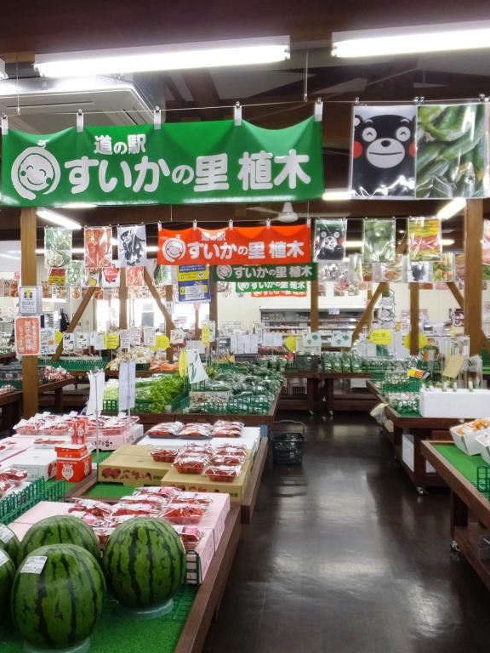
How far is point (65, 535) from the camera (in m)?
1.97
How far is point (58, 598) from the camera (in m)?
1.61
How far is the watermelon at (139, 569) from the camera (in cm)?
186.8
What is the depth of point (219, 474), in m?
3.12
